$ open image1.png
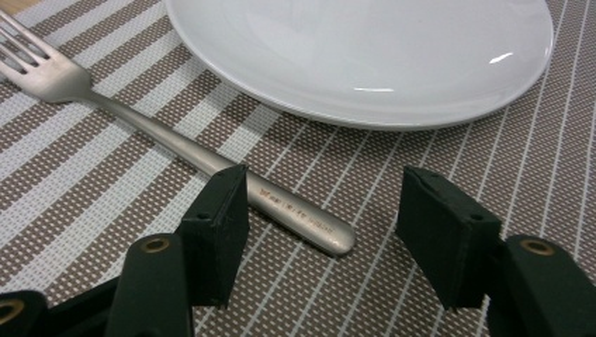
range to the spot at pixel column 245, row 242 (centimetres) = 10.1
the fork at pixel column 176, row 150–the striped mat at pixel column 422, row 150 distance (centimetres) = 10.3
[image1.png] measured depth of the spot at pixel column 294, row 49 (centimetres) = 15.4
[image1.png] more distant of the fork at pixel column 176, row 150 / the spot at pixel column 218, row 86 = spot at pixel column 218, row 86
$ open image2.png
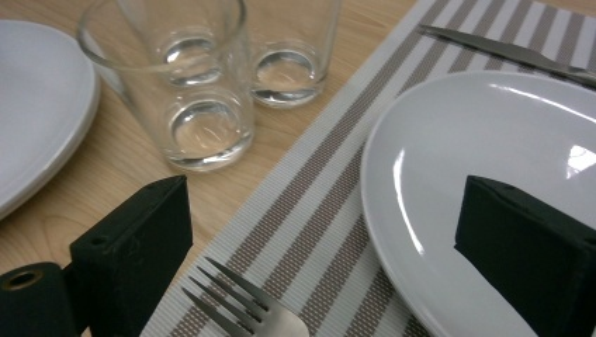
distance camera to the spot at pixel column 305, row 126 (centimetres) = 21.0
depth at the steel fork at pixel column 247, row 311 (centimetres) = 14.7
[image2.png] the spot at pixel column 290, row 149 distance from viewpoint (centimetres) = 20.0
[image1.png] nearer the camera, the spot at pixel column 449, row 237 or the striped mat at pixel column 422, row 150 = spot at pixel column 449, row 237
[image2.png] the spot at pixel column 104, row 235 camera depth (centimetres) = 6.1
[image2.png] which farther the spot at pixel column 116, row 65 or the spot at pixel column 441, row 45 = spot at pixel column 441, row 45
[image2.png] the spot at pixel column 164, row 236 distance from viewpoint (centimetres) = 7.4
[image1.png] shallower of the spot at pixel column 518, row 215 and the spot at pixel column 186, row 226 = spot at pixel column 186, row 226
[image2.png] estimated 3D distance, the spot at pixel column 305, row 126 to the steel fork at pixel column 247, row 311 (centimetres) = 12.0
